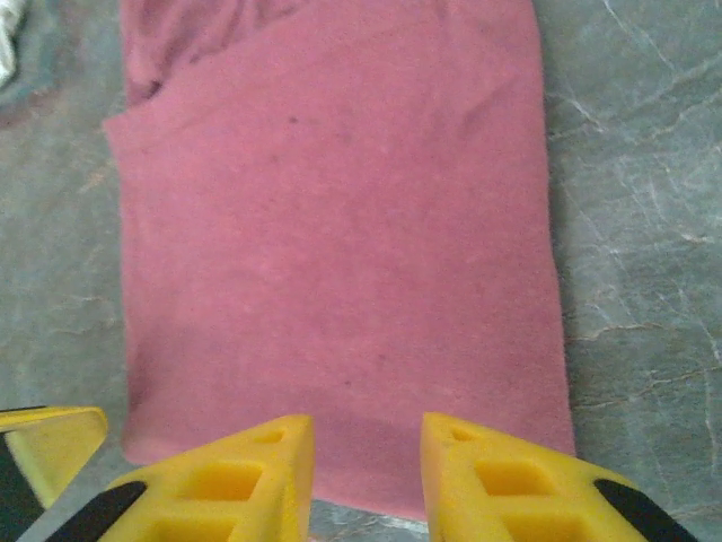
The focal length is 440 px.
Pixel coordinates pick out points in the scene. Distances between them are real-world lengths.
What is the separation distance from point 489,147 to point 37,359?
37.9 centimetres

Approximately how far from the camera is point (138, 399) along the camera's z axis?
25.6 centimetres

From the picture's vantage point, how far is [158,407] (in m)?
0.24

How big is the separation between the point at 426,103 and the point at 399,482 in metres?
0.14

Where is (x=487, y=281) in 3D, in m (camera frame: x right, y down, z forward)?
(0.041, 0.005, 0.149)

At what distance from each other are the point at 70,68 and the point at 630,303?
401 millimetres

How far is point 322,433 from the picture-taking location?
0.584 ft

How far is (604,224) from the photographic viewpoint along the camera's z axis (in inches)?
5.20

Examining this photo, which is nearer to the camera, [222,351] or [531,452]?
[531,452]

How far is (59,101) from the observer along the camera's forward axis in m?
0.34

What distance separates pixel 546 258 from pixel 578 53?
0.214 feet

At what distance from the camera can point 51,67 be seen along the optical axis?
0.35 metres

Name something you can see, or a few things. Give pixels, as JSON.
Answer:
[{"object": "white scrap", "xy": [9, 34]}]

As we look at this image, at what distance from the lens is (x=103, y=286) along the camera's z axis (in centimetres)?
29.5

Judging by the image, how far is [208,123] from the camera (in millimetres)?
230

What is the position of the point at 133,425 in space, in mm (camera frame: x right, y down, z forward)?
(-135, 92, 254)

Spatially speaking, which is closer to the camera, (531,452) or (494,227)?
(531,452)

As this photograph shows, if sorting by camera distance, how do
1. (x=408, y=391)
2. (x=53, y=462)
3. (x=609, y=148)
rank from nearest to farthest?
(x=609, y=148) → (x=408, y=391) → (x=53, y=462)
